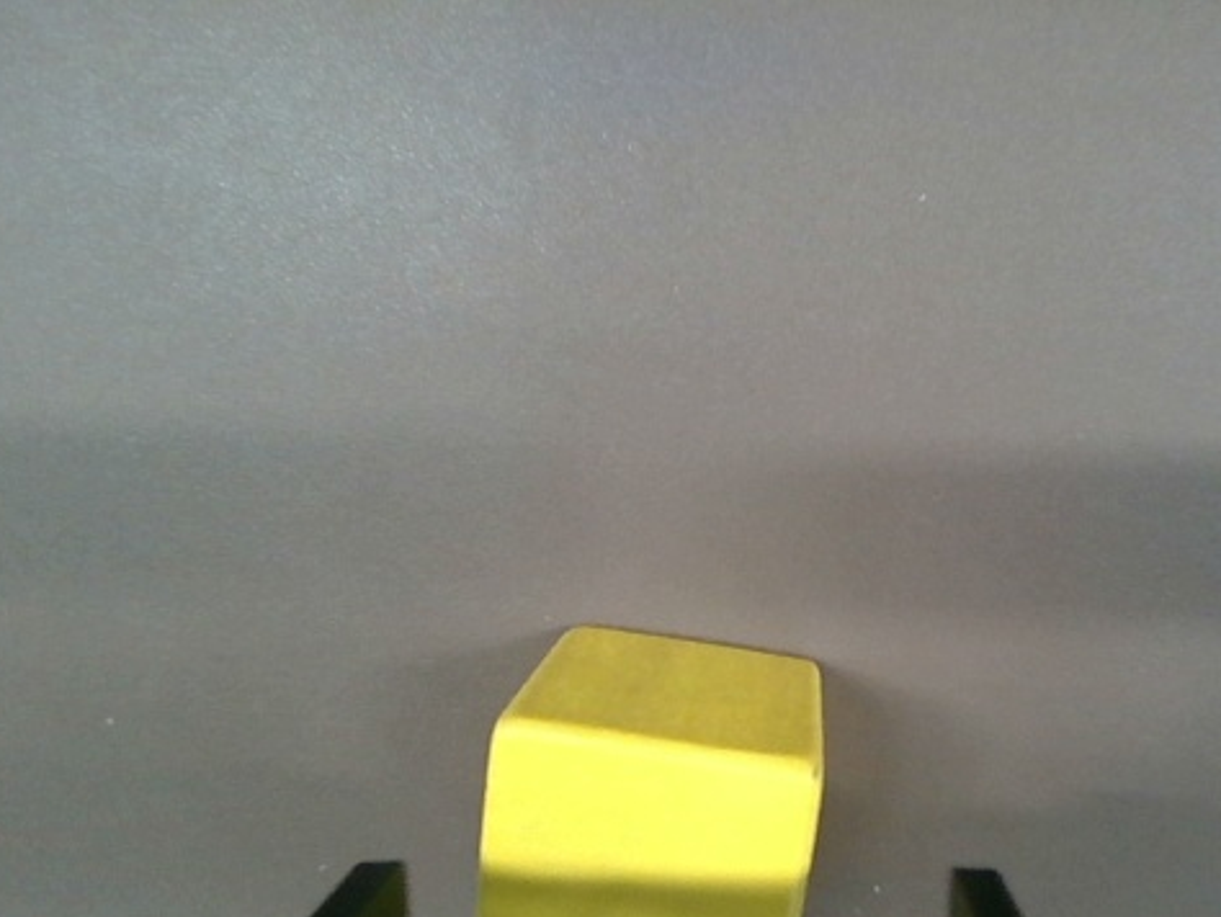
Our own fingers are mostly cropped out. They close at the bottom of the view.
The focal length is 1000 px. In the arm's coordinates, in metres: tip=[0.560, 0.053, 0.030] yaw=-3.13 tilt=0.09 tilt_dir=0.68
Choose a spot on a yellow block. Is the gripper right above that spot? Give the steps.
Yellow block: pixel (653, 792)
Spot straight below the gripper: (687, 900)
Offset right in the image ≈ -0.003 m
Offset up in the image ≈ 0.024 m
Image right, in the arm's axes = (cos(yaw), sin(yaw)) = (cos(-3.13), sin(-3.13)) = (-1.000, -0.012)
Image up, in the arm's axes = (-sin(yaw), cos(yaw)) = (0.012, -1.000)
Move = offset right · image right + offset up · image up = -0.003 · (-1.000, -0.012) + 0.024 · (0.012, -1.000) = (0.003, -0.024) m
Target = tip + move = (0.560, 0.053) + (0.003, -0.024) = (0.563, 0.029) m
Distance to move = √(0.003² + (-0.024)²) = 0.024 m
Lined up (within 0.02 m)? 0.024 ≥ 0.02, so no
